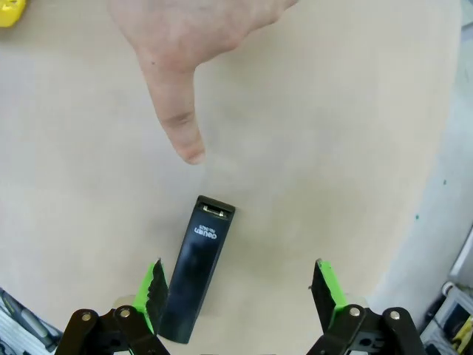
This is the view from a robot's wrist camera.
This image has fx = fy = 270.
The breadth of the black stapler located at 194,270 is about 2.7 centimeters.
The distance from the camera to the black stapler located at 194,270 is 18.8 centimeters.
